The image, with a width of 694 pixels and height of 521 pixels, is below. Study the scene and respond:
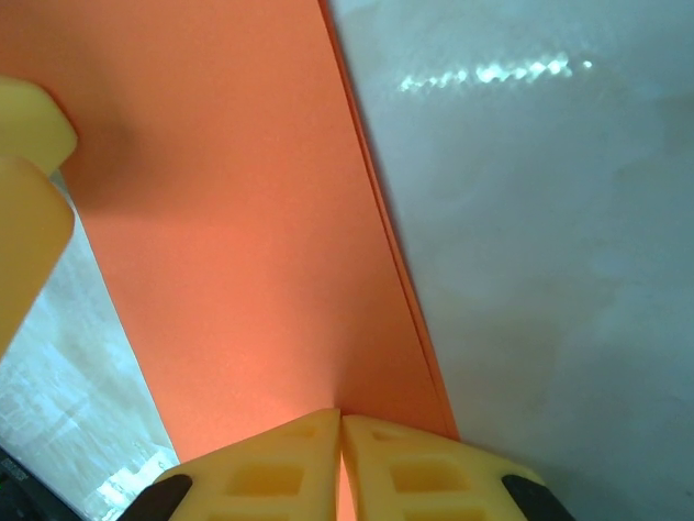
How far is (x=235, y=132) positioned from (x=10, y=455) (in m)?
0.417

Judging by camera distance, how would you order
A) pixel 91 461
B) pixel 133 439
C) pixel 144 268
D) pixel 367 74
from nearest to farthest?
pixel 367 74 < pixel 144 268 < pixel 133 439 < pixel 91 461

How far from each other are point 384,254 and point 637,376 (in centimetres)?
3.6

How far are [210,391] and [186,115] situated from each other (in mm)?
70

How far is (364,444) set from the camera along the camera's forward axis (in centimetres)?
7.3

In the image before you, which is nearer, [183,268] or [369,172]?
[369,172]

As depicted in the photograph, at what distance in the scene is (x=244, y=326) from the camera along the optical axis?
0.300 feet

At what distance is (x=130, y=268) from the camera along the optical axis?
0.361ft

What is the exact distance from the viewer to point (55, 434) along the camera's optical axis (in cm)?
24.4

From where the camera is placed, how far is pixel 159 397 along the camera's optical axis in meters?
0.132

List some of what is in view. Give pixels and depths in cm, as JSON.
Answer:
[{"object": "paper", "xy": [238, 218], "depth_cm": 7.9}]

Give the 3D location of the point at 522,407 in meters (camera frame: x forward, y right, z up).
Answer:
(0.064, 0.026, -0.022)

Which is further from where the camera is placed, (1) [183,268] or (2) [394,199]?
(1) [183,268]

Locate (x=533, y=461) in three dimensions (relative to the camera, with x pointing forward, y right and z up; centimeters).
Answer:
(6.6, 2.9, -3.1)

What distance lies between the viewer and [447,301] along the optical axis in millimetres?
63

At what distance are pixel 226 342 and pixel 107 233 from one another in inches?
1.72

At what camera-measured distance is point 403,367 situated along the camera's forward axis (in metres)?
0.072

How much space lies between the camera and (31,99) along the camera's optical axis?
0.089 m
